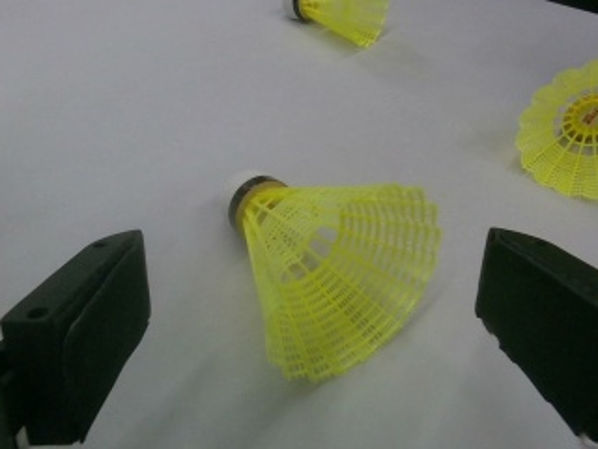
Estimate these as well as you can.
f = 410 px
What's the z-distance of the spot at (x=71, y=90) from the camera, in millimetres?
234 mm.
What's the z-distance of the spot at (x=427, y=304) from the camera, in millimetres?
159 mm.
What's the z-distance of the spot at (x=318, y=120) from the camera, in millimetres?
241 mm.
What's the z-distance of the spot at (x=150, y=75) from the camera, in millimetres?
255 mm.
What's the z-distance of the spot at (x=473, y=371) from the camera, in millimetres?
143 mm.
